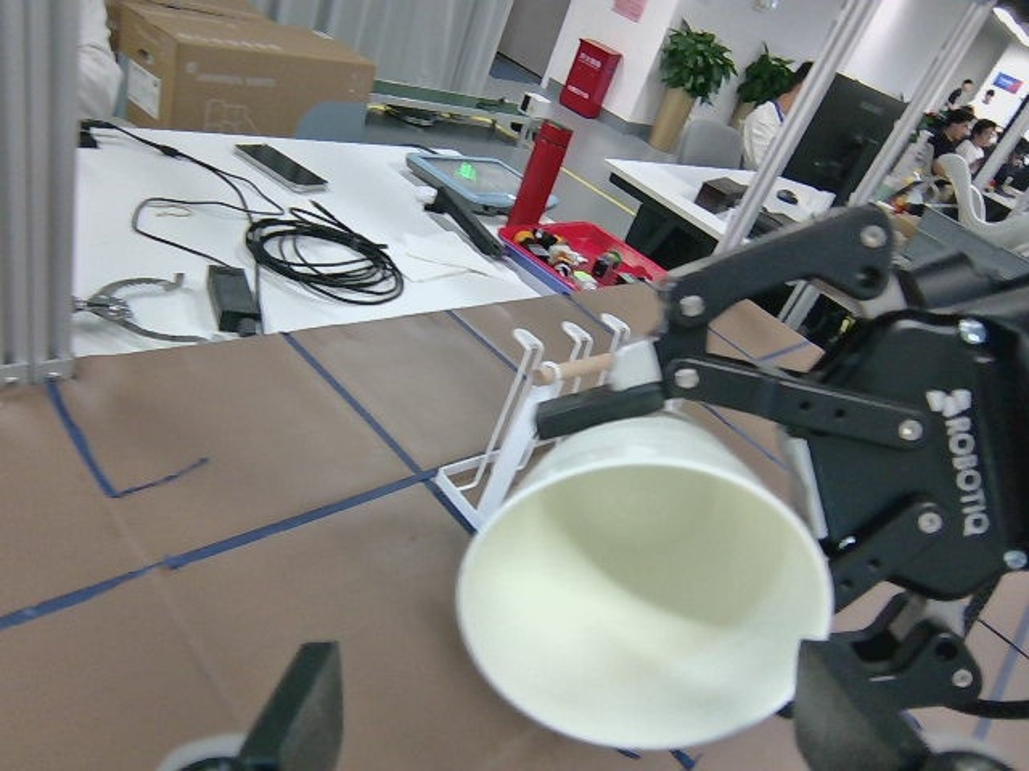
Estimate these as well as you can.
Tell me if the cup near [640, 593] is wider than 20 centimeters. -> no
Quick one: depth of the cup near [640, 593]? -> Close to 23.2 centimeters.
